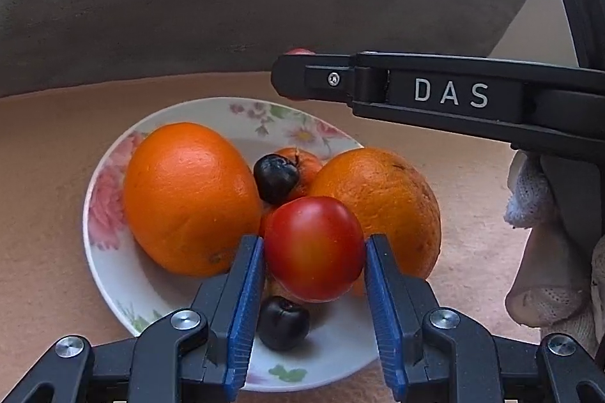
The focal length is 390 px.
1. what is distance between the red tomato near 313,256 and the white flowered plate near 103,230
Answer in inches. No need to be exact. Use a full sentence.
distance from the red tomato near 313,256 to the white flowered plate near 103,230 is roughly 4 in
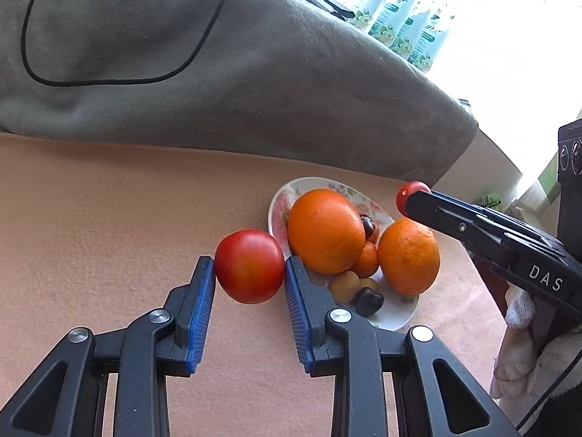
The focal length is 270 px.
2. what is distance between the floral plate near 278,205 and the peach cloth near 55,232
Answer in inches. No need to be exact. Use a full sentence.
distance from the floral plate near 278,205 to the peach cloth near 55,232 is roughly 8 in
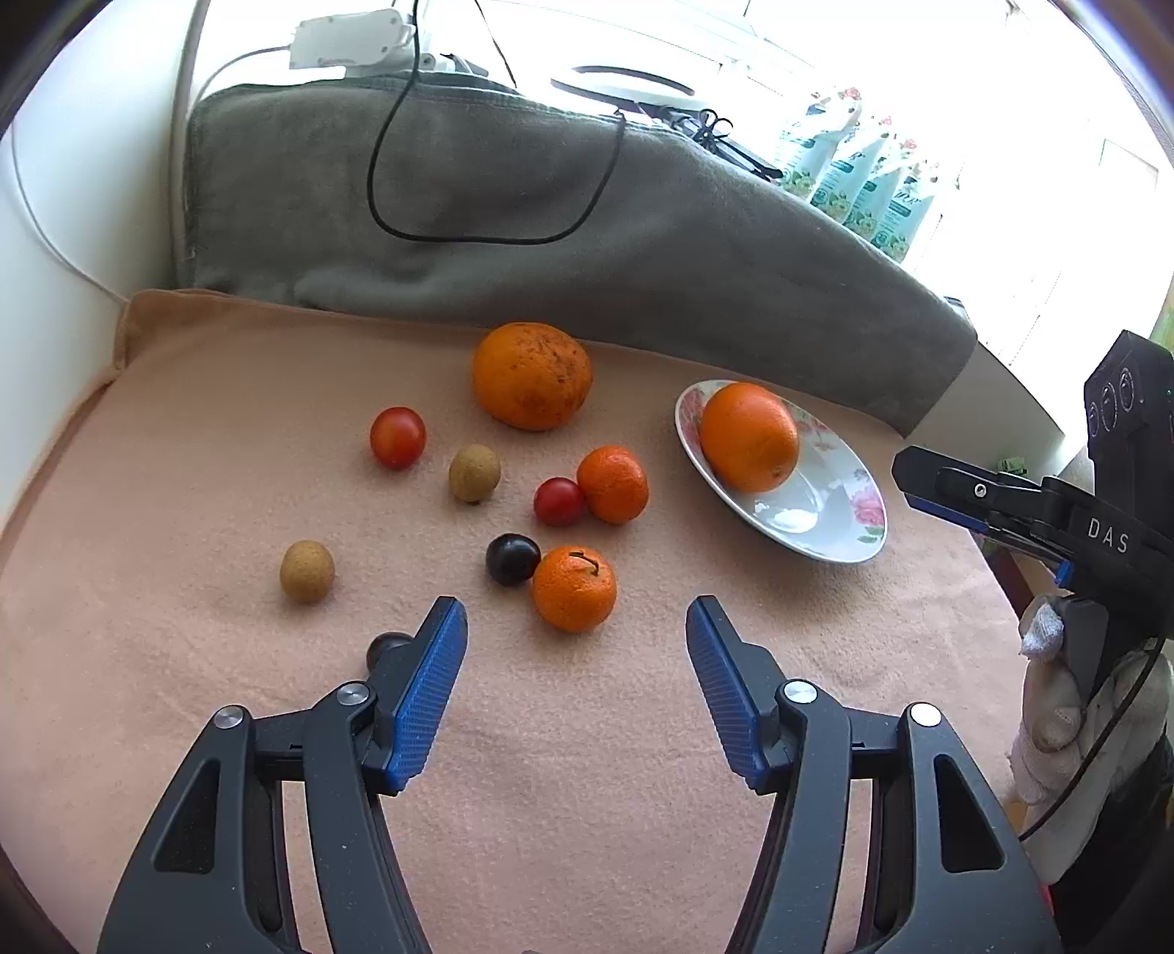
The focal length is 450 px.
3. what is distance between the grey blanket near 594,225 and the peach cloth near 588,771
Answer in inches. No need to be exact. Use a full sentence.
distance from the grey blanket near 594,225 to the peach cloth near 588,771 is roughly 13 in
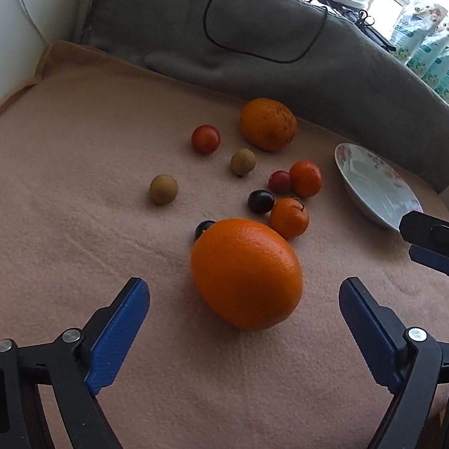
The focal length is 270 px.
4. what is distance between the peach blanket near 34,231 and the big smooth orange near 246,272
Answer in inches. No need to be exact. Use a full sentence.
distance from the peach blanket near 34,231 to the big smooth orange near 246,272 is roughly 6 in
